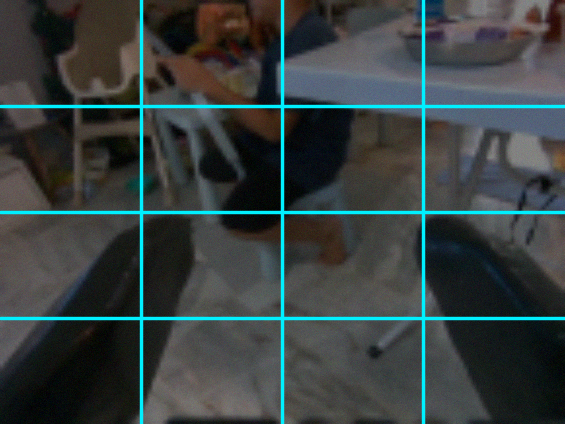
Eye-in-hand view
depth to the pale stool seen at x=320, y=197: 106.4 centimetres
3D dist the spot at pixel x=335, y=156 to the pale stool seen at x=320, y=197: 12.6 centimetres
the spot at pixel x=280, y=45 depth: 95.2 centimetres
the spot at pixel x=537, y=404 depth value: 6.3 centimetres
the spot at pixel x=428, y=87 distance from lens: 39.5 centimetres
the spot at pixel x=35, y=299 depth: 126.7 centimetres
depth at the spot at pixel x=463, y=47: 39.7 centimetres
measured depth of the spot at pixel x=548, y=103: 33.2 centimetres
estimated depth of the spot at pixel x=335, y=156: 102.9 centimetres
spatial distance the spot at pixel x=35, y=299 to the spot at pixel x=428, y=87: 142.7 centimetres
